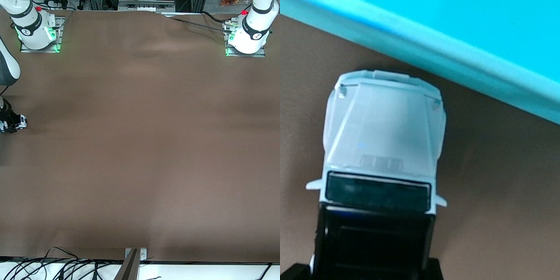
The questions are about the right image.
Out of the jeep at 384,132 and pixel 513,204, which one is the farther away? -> Pixel 513,204.
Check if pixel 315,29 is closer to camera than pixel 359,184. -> No.
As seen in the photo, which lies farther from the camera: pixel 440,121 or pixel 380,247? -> Pixel 440,121.
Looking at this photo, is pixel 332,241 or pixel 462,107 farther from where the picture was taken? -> Pixel 462,107.
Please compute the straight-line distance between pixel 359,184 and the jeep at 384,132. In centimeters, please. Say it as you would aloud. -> Two centimetres.
